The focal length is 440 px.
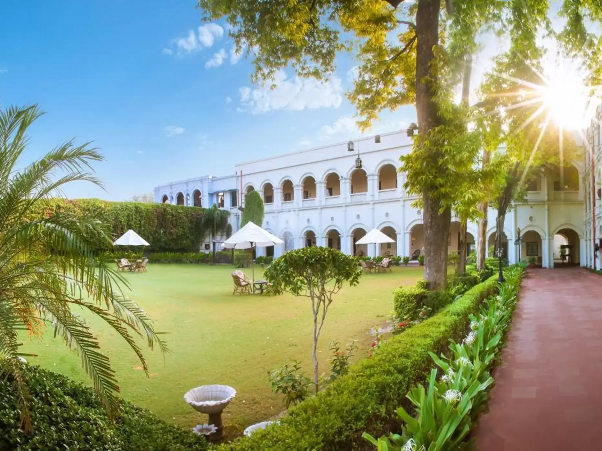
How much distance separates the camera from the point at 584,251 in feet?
78.5

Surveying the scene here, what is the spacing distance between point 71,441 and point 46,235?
1.58m

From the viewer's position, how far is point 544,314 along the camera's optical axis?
28.6 ft

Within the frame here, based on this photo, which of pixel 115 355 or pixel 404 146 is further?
pixel 404 146

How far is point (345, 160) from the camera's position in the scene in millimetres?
30819

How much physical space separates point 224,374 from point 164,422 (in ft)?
7.49

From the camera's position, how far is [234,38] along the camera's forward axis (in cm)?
1003

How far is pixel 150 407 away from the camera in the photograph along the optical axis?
16.6ft

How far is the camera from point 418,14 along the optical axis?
360 inches

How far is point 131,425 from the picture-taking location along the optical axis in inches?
148

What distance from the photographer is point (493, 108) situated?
491 inches

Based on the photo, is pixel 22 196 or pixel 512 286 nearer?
pixel 22 196

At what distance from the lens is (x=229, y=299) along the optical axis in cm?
1311

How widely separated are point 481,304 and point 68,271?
7489 millimetres

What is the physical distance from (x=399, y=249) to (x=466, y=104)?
2010 centimetres

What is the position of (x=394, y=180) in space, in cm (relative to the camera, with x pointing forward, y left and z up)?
(3134, -693, 332)

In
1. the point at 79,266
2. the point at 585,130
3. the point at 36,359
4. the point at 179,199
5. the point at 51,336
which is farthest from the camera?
the point at 179,199

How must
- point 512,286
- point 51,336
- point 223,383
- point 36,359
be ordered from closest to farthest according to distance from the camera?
point 223,383 → point 36,359 → point 51,336 → point 512,286

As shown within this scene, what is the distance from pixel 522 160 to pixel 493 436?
14.9 metres

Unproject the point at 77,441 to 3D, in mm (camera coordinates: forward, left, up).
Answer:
(3366, 1586, -1553)

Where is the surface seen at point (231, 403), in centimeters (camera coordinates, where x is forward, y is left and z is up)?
(511, 77, -203)

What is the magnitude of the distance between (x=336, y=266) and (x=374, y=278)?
14.0m

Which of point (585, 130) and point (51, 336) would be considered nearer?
point (51, 336)
